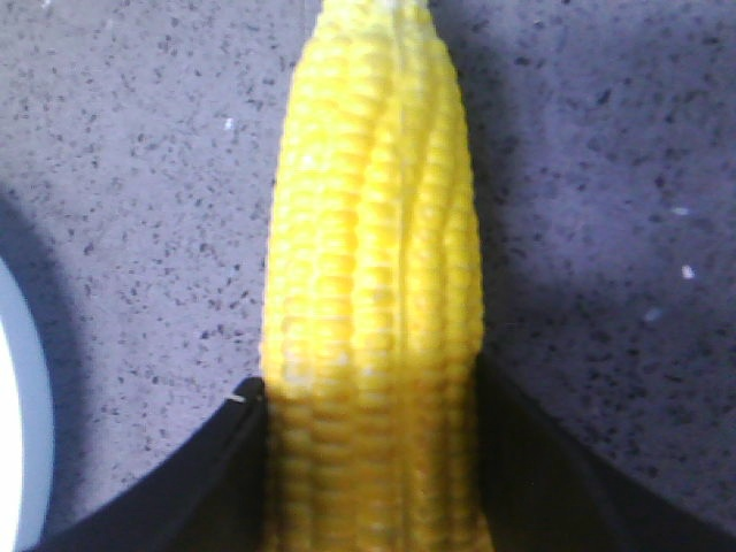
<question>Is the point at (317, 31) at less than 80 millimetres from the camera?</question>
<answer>no</answer>
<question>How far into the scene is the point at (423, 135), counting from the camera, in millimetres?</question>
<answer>about 107 millimetres</answer>
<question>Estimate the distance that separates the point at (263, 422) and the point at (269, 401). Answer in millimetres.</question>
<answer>about 4 millimetres</answer>
